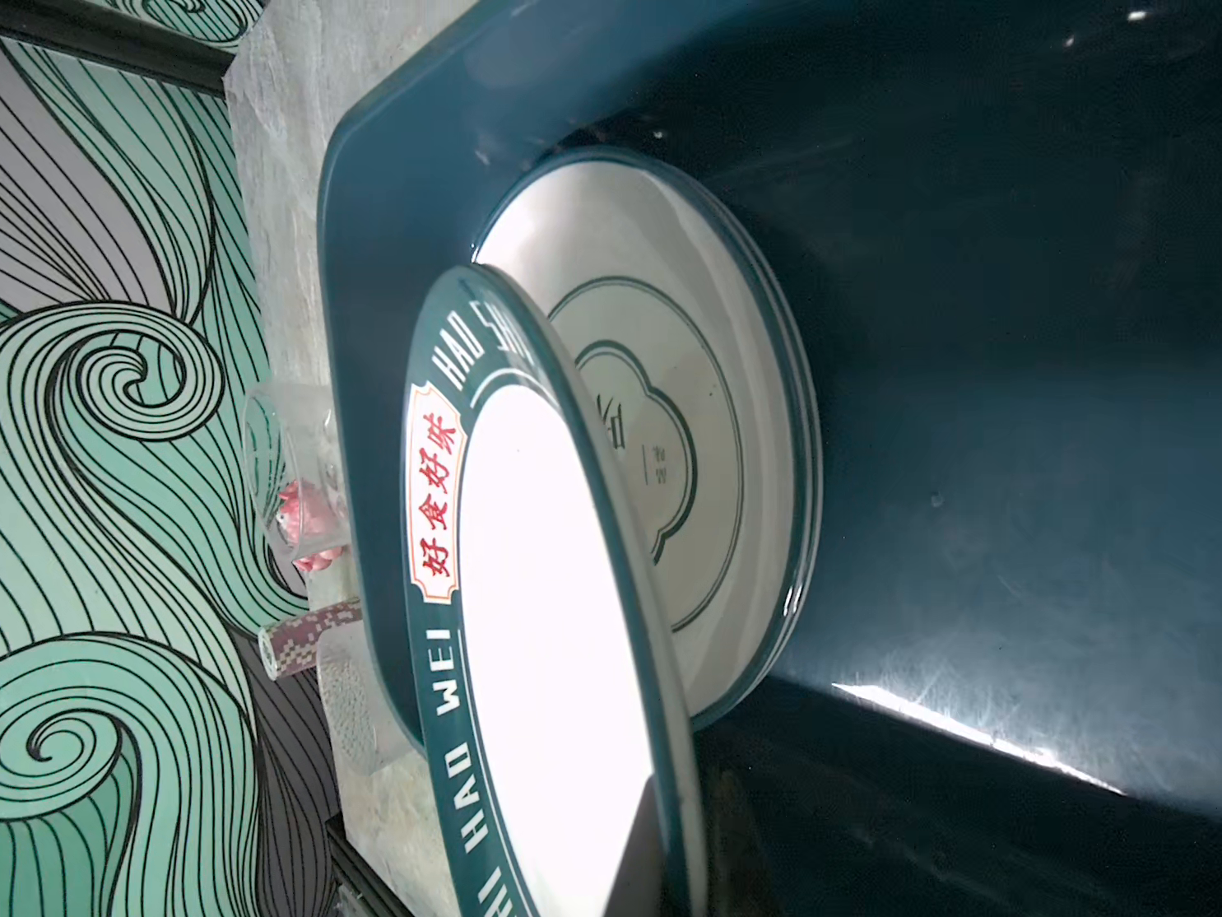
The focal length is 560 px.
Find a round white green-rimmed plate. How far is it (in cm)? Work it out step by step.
Pixel: (626, 252)
Edge pixels: (570, 152), (793, 625)
Apparent size = √((793 - 570)² + (625 - 152)²) = 523 px
True size ≈ 15.9 cm
Distance = focal length · true size / apparent size = 560 · 15.9 / 523 = 17.0 cm
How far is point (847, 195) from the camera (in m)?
0.161
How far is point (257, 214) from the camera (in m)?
0.501
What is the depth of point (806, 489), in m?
0.150
